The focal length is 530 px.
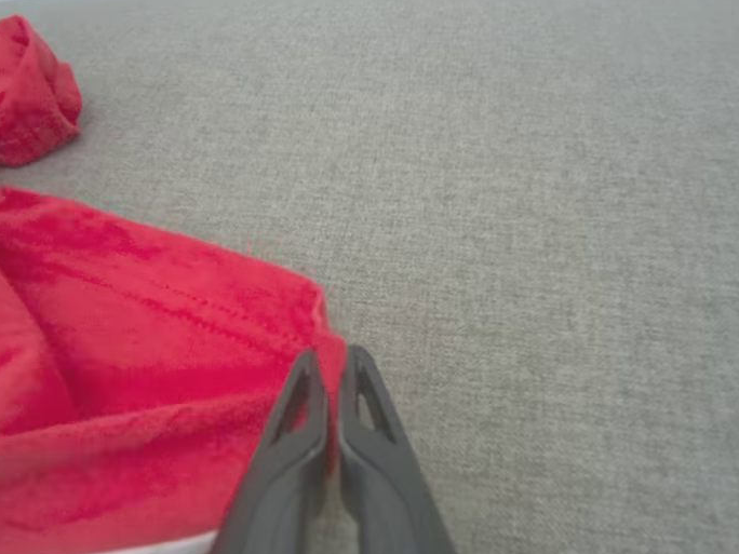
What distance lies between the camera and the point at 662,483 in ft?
0.321

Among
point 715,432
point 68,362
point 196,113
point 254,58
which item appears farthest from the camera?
point 254,58

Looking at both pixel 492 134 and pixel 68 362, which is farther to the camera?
pixel 492 134

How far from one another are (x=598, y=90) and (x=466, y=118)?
0.155ft

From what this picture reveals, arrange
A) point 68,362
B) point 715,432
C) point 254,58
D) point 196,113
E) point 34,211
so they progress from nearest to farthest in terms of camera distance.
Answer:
point 715,432 < point 68,362 < point 34,211 < point 196,113 < point 254,58

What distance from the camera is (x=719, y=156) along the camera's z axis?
0.526 feet

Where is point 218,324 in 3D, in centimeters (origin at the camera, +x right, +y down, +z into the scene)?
(-3.8, 1.2, 13.2)

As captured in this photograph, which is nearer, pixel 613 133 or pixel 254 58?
pixel 613 133

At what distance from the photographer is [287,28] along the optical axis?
0.251 metres

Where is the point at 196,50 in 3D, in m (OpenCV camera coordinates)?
(-0.076, -0.098, 0.242)

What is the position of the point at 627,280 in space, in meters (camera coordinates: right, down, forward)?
(0.063, 0.001, 0.131)

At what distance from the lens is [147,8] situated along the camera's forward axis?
29.7cm

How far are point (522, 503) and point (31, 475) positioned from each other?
102 millimetres

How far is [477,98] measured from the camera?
192 mm

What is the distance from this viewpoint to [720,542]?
0.090m

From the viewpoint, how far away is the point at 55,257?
0.150m

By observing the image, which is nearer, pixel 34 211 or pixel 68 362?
pixel 68 362

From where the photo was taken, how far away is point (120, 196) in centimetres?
17.1

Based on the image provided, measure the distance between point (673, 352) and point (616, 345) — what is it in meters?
0.012

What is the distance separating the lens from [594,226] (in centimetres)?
14.4

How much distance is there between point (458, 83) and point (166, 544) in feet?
0.572

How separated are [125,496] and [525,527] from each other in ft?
0.272

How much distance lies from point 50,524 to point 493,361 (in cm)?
10.4
